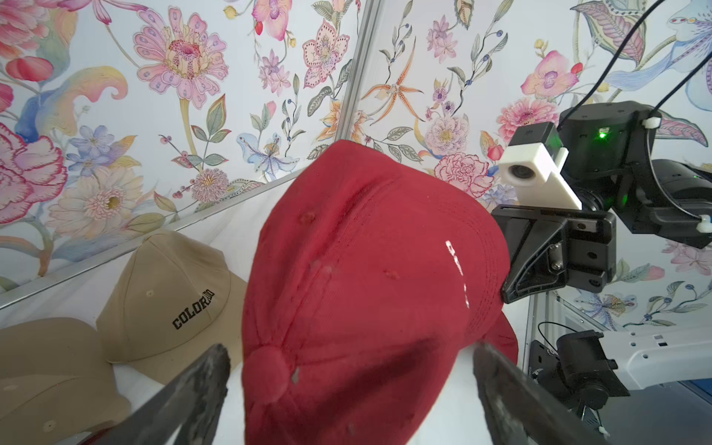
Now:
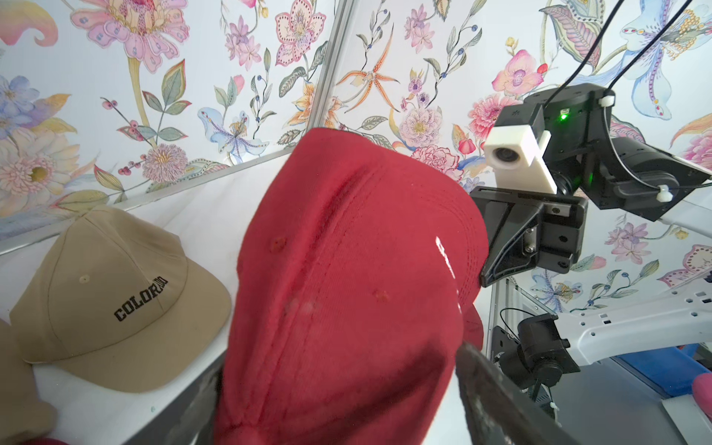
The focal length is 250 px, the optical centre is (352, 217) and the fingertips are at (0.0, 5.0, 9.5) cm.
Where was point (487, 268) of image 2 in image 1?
[508, 284]
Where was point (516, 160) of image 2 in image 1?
[532, 176]
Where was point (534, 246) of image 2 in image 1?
[561, 263]
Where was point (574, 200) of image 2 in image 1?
[600, 215]
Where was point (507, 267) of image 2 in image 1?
[532, 284]
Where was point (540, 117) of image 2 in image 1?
[554, 135]
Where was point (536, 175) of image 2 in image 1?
[557, 192]
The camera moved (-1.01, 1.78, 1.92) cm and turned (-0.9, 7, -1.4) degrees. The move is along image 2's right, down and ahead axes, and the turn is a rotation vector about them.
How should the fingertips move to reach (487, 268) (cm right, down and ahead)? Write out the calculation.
Match in image 1: (508, 284)
Lens distortion: small
Corrected for the turn = (508, 284) rotated by (0.9, -7, 1.4) degrees = (466, 279)
Disparity in x = 466 − 487 = -21 px
Pixels from centre = 466 − 352 = 114 px
Depth = (focal length × move right − pixels from centre × move ahead) / disparity = (250 × (-1.01) − 114 × 1.92) / (-21) = (-252.5 − 218.88) / (-21) = -471.38 / (-21) = 22.4 cm
Right of the camera ≈ 12.1 cm
Down from the camera ≈ 4.3 cm
Offset = (right, down, depth) − fingertips = (12.1, 4.3, 22.4) − (0.0, 5.0, 9.5) = (12.1, -0.7, 12.9) cm
Between the fingers? no
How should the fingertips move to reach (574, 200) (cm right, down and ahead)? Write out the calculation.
Match in image 1: (600, 215)
Lens distortion: small
Corrected for the turn = (600, 215) rotated by (0.9, -7, 1.4) degrees = (546, 217)
Disparity in x = 546 − 574 = -28 px
Pixels from centre = 546 − 352 = 194 px
Depth = (focal length × move right − pixels from centre × move ahead) / disparity = (250 × (-1.01) − 194 × 1.92) / (-28) = (-252.5 − 372.48) / (-28) = -624.98 / (-28) = 22.3 cm
Right of the camera = (x − centre x) × depth / focal length = (574 − 352) × 22.3 / 250 = 19.8 cm
Down from the camera = (y − centre y) × depth / focal length = (200 − 217) × 22.3 / 250 = -1.5 cm
Offset = (right, down, depth) − fingertips = (19.8, -1.5, 22.3) − (0.0, 5.0, 9.5) = (19.8, -6.5, 12.8) cm
Between the fingers? no
